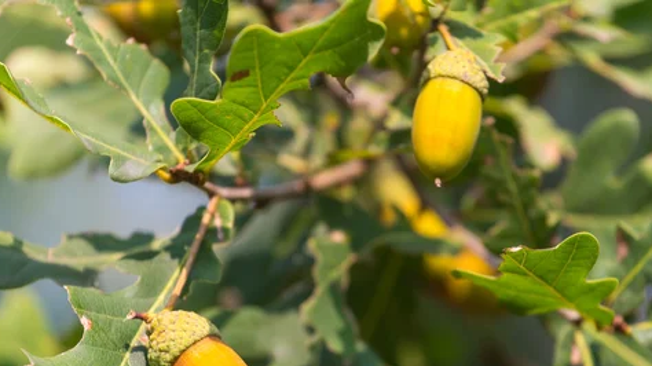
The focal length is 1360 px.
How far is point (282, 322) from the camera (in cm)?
31.7
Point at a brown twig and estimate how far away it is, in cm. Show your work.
Pixel: (293, 186)
Edge pixels: (209, 193), (365, 172)
Apparent size = sqrt((365 - 209)^2 + (193 - 172)^2) = 157 px
Physical size: about 3.8 cm
Distance from the camera = focal length * physical size / apparent size = 1360 * 3.8 / 157 = 32.9 cm
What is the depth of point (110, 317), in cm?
25.6
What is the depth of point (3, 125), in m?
0.392
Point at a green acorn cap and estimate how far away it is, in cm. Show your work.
Pixel: (174, 337)
Edge pixels: (149, 359), (201, 315)
Apparent size = sqrt((201 - 149)^2 + (359 - 315)^2) = 68 px
Physical size: about 1.3 cm
Distance from the camera = focal length * physical size / apparent size = 1360 * 1.3 / 68 = 26.0 cm
